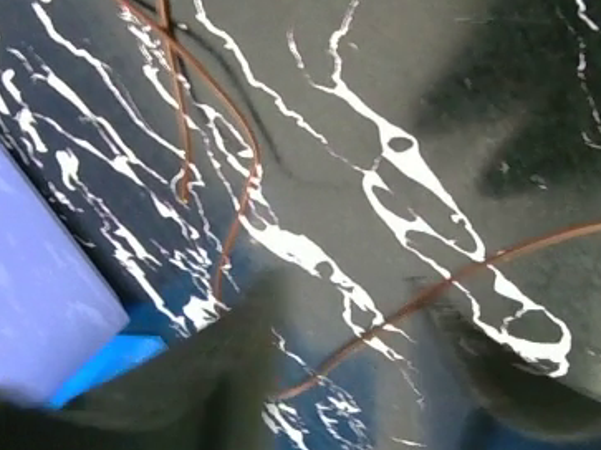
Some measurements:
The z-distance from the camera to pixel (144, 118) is 21cm.
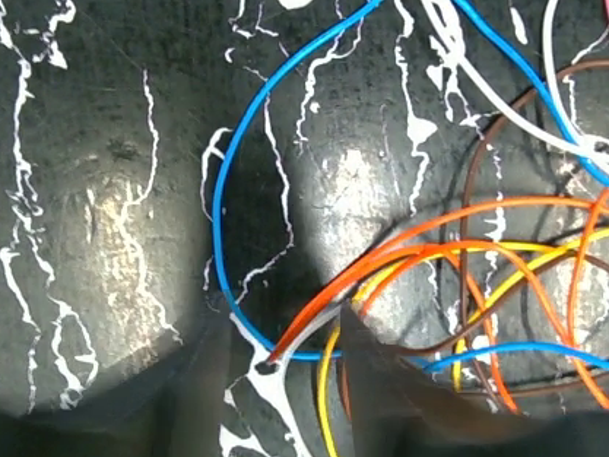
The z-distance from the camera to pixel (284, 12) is 15cm.
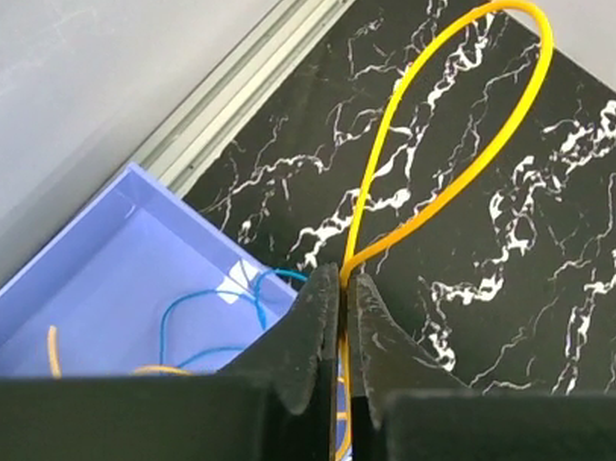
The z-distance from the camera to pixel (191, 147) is 50cm.
